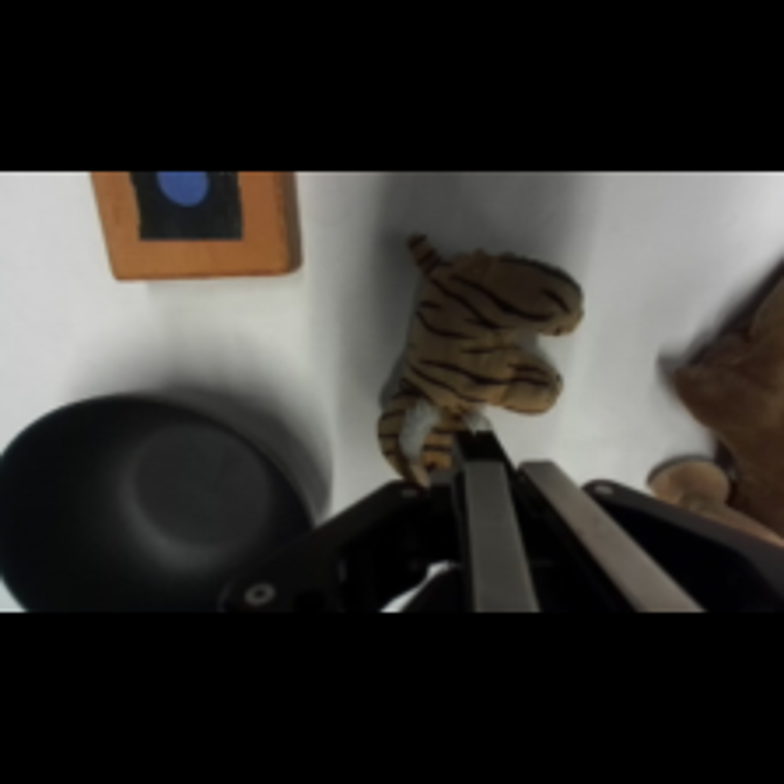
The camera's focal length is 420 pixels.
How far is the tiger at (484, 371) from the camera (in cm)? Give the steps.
Physical span ~ 8.3 cm
Endpoints: (406, 356), (560, 387)
Span in the image = sqrt((560 - 406)**2 + (387 - 356)**2) = 157 px
Distance = focal length * physical span / span in the image = 420 * 8.3 / 157 = 22.2 cm
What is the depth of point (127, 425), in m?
0.265
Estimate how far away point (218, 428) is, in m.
0.277
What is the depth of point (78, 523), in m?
0.270
